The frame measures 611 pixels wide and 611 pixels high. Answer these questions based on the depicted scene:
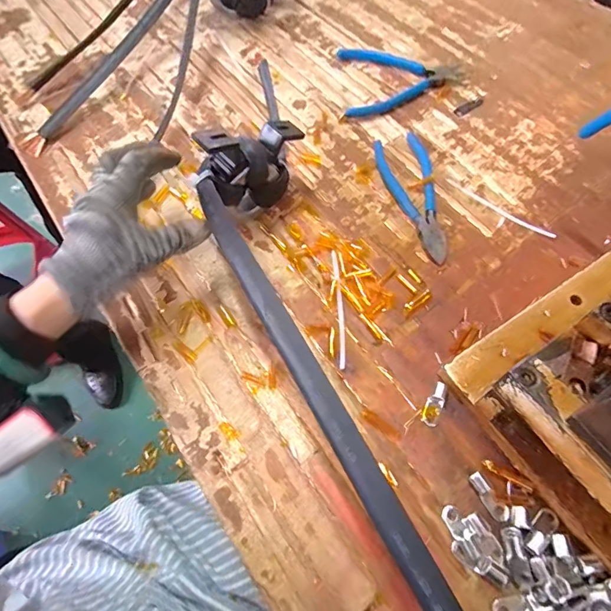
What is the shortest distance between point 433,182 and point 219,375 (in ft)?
0.89

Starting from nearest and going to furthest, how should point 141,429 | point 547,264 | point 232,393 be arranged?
point 232,393 < point 547,264 < point 141,429

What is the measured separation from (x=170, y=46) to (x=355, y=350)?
48.2 cm

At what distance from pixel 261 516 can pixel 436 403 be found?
146 mm

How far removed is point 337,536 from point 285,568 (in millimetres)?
38

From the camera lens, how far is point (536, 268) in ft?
1.15

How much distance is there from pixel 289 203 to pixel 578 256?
26.0cm

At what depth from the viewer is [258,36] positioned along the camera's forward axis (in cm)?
53.0

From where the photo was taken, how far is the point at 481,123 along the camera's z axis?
43.6cm

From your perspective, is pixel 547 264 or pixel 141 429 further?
pixel 141 429

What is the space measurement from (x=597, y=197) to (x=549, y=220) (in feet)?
0.18

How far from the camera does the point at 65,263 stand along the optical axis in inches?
11.30

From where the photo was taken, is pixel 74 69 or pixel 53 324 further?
pixel 74 69

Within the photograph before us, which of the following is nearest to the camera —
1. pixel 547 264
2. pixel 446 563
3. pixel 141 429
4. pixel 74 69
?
pixel 446 563

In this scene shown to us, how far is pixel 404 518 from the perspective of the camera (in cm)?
20.5

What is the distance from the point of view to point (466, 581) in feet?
0.83

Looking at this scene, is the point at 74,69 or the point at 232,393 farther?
the point at 74,69

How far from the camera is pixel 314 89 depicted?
0.48 m

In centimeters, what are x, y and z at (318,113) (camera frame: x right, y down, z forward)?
(1.5, -21.4, 45.9)

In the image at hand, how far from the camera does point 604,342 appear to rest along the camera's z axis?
24.4 cm

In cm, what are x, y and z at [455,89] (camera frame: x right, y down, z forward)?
(16.7, -24.2, 46.0)

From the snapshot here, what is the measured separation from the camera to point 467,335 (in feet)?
1.07

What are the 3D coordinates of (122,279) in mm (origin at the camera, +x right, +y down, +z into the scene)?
(-130, -18, 293)
